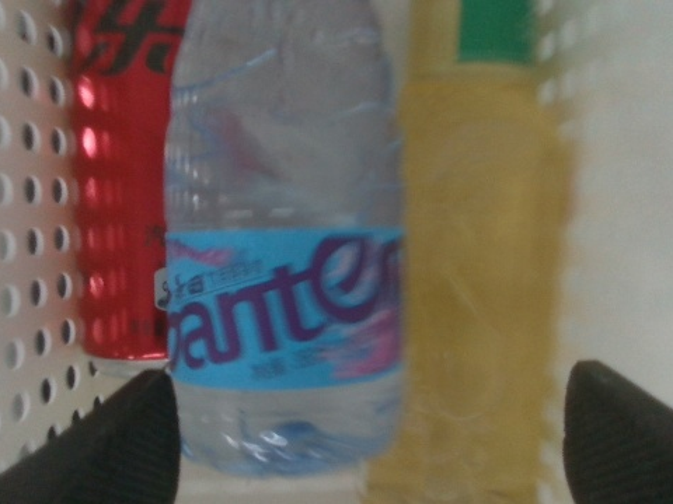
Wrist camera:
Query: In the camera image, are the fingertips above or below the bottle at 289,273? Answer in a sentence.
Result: The fingertips appear below the bottle at 289,273 in the camera image.
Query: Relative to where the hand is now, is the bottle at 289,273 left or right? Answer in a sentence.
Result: Horizontally, the bottle at 289,273 is offset from the gripper to the left.
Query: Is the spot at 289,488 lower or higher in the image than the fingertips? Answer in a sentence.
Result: In the image, the spot at 289,488 appears lower than the fingertips.
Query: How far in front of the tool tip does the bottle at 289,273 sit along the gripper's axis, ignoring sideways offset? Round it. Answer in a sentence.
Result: Along the gripper's pointing direction, the bottle at 289,273 lies ahead of the fingertips by 0.04 m.
